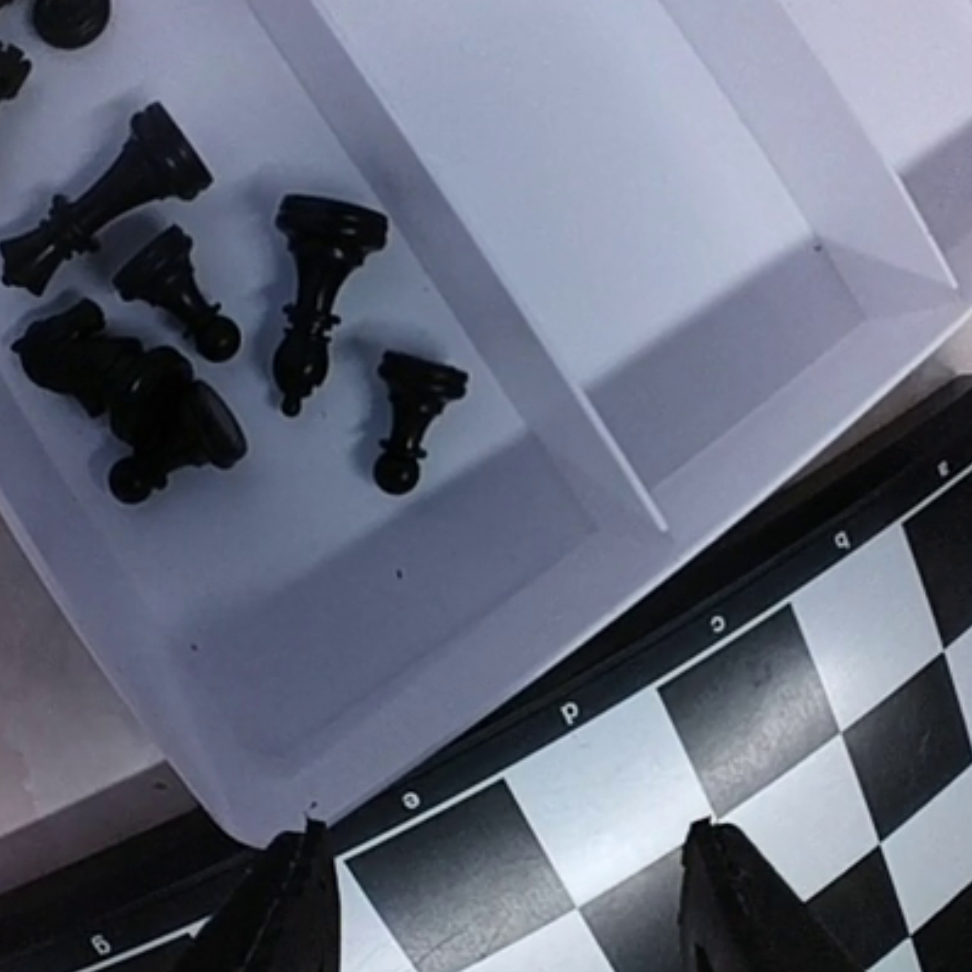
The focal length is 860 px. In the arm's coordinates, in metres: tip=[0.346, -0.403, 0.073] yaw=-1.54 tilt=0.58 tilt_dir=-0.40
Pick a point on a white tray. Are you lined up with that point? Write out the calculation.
White tray: pixel (707, 130)
Spot straight below the gripper: (434, 761)
Gap right in the image ≈ 0.064 m
Gap up in the image ≈ 0.121 m
Image right, in the arm's axes = (cos(yaw), sin(yaw)) = (cos(-1.54), sin(-1.54)) = (0.031, -1.000)
Image up, in the arm's axes = (-sin(yaw), cos(yaw)) = (1.000, 0.031)
Move = gap right · image right + gap up · image up = 0.064 · (0.031, -1.000) + 0.121 · (1.000, 0.031) = (0.123, -0.060) m
Target = tip + move = (0.346, -0.403) + (0.123, -0.060) = (0.469, -0.463) m
Distance to move = √(0.123² + (-0.060)²) = 0.137 m
Lined up (within 0.02 m)? 0.137 ≥ 0.02, so no
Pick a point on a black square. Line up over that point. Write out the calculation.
Black square: pixel (751, 714)
Spot straight below the gripper: (434, 761)
Gap right in the image ≈ 0.061 m
Gap up in the image ≈ 0.001 m
Image right, in the arm's axes = (cos(yaw), sin(yaw)) = (cos(-1.54), sin(-1.54)) = (0.031, -1.000)
Image up, in the arm's axes = (-sin(yaw), cos(yaw)) = (1.000, 0.031)
Move = gap right · image right + gap up · image up = 0.061 · (0.031, -1.000) + 0.001 · (1.000, 0.031) = (0.003, -0.061) m
Target = tip + move = (0.346, -0.403) + (0.003, -0.061) = (0.349, -0.464) m
Distance to move = √(0.003² + (-0.061)²) = 0.061 m
Lined up before moving (within 0.02 m)? 0.061 ≥ 0.02, so no
